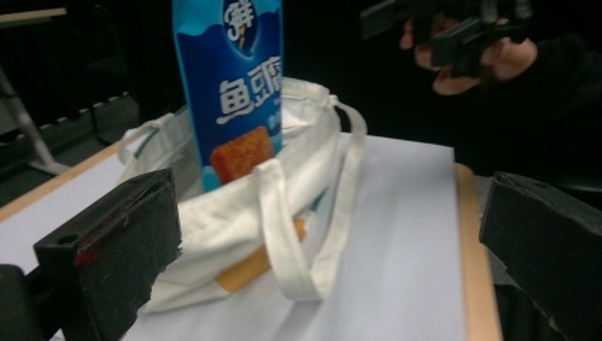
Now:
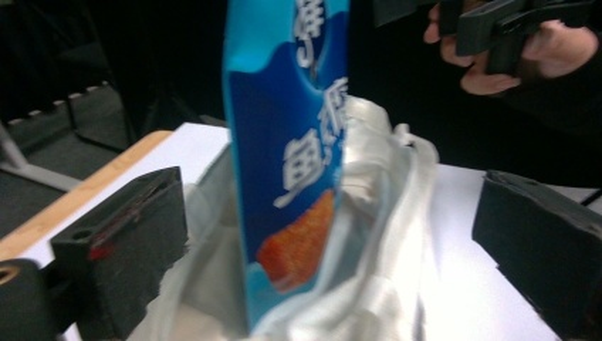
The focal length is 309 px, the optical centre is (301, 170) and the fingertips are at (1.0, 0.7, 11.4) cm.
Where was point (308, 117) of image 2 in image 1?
[237, 70]
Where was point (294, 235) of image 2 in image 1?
[235, 150]
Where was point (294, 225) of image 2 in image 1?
[234, 142]
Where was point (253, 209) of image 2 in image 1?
[201, 120]
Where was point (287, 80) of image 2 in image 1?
[219, 44]
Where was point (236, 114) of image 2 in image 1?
[184, 58]
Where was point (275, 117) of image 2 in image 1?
[212, 63]
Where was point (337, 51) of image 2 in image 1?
[268, 39]
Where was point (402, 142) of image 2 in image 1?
[328, 106]
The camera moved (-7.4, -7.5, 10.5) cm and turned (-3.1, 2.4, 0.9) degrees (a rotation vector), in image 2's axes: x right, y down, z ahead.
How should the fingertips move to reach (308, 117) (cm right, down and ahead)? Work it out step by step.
In image 1: (237, 70)
Lens distortion: small
Corrected for the turn = (237, 70) rotated by (3.1, -2.4, -0.9) degrees = (220, 51)
Disparity in x = 220 − 308 = -88 px
Pixels from centre = 220 − 301 = -81 px
Depth = (focal length × move right − pixels from centre × move ahead) / disparity = (309 × (-7.4) − (-81) × 10.5) / (-88) = (-2286.6 − (-850.5)) / (-88) = -1436.1 / (-88) = 16.3 cm
Right of the camera = (x − centre x) × depth / focal length = (308 − 301) × 16.3 / 309 = 0.4 cm
Down from the camera = (y − centre y) × depth / focal length = (117 − 170) × 16.3 / 309 = -2.8 cm
Offset = (right, down, depth) − fingertips = (0.4, -2.8, 16.3) − (1.0, 0.7, 11.4) = (-0.6, -3.5, 4.9) cm
If I closed now, would that point be between the fingertips? no
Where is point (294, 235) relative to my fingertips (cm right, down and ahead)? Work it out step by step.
In image 1: (235, 150)
Lens distortion: small
Corrected for the turn = (235, 150) rotated by (3.1, -2.4, -0.9) degrees = (221, 134)
Disparity in y = 134 − 235 = -101 px
Pixels from centre = 134 − 170 = -36 px
Depth = (focal length × move down − pixels from centre × move ahead) / disparity = (309 × (-7.5) − (-36) × 10.5) / (-101) = (-2317.5 − (-378)) / (-101) = -1939.5 / (-101) = 19.2 cm
Right of the camera = (x − centre x) × depth / focal length = (294 − 301) × 19.2 / 309 = -0.4 cm
Down from the camera = (y − centre y) × depth / focal length = (235 − 170) × 19.2 / 309 = 4.0 cm
Offset = (right, down, depth) − fingertips = (-0.4, 4.0, 19.2) − (1.0, 0.7, 11.4) = (-1.4, 3.3, 7.8) cm
If I closed now, would that point be between the fingertips? no
